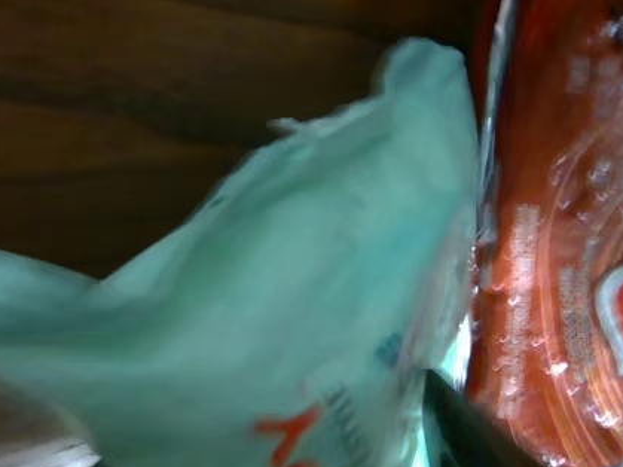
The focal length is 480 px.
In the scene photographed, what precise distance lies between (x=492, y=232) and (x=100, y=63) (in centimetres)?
7.5

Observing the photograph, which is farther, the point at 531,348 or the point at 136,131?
the point at 531,348

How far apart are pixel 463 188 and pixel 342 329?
0.034 metres

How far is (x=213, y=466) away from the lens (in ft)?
0.218

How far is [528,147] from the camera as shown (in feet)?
0.278

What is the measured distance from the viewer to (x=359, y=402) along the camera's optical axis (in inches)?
2.99

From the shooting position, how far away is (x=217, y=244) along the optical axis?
0.069m

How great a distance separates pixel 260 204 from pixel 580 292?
2.77 inches

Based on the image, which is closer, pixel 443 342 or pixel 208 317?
pixel 208 317

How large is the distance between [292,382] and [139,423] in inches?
0.87

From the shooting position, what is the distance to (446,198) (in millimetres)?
84

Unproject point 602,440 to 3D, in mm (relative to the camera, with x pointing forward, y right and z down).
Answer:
(116, 70, 50)

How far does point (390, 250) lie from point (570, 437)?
0.076 m

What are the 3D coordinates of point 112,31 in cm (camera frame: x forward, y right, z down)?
(7.0, -2.9, -2.9)

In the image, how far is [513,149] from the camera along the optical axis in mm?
86

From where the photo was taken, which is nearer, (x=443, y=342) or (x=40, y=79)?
(x=40, y=79)

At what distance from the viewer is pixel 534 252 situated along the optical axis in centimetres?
9.5

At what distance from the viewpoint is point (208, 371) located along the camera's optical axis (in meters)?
0.067

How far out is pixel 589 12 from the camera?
0.071 metres

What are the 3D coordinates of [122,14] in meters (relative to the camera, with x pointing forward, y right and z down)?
(0.069, -0.027, -0.032)

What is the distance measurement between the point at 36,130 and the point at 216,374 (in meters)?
0.044
